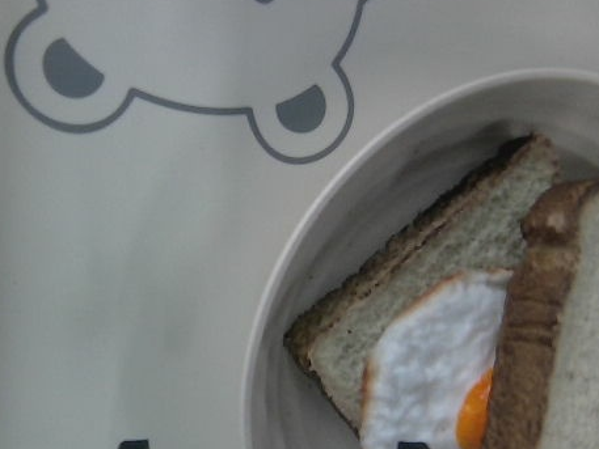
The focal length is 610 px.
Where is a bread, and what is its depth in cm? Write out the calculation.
Position in the image: (469, 229)
Endpoints: (319, 382), (549, 143)
Apparent span = √((549 − 319)² + (382 − 143)²) = 332 px
Physical span ≈ 11.3 cm
Distance = focal length × physical span ÷ apparent span = 610 × 11.3 ÷ 332 = 20.8 cm
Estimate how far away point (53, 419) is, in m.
0.187
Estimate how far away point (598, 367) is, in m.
0.187
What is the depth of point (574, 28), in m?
0.217
